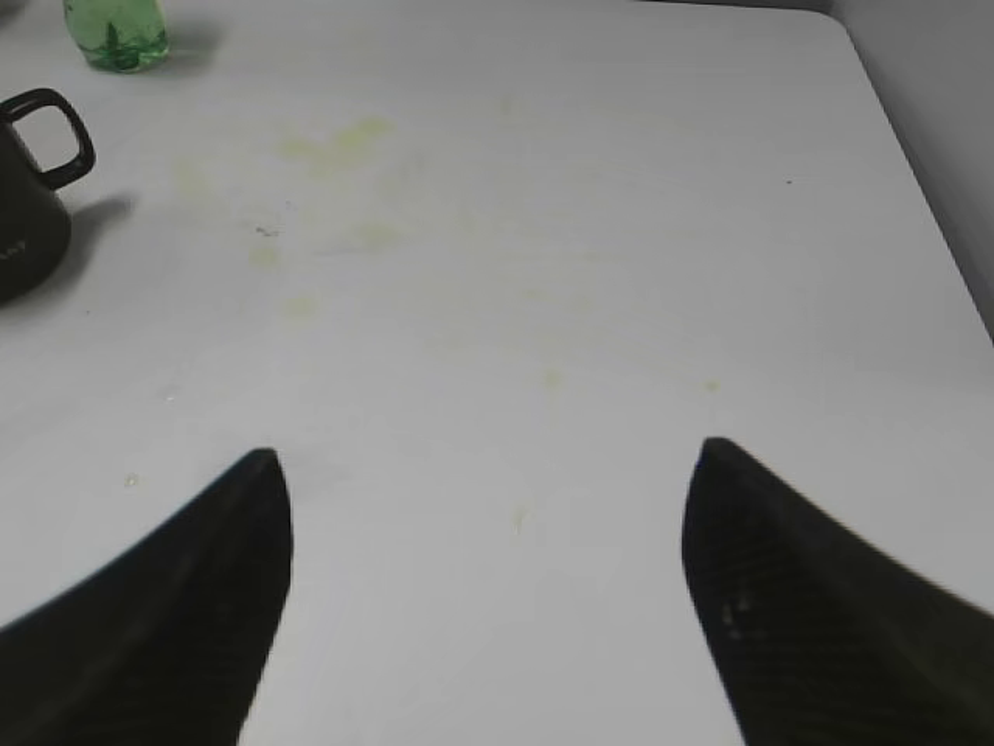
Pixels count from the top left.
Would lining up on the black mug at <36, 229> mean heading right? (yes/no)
No.
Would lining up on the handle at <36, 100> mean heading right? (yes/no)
No.
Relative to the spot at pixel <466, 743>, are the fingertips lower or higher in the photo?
Higher.
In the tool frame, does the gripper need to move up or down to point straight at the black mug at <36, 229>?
down
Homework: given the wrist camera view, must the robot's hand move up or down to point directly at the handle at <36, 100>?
up
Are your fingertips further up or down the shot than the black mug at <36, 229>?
Down.
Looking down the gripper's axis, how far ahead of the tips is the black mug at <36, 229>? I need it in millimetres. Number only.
287
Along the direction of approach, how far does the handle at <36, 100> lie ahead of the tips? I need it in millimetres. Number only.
309
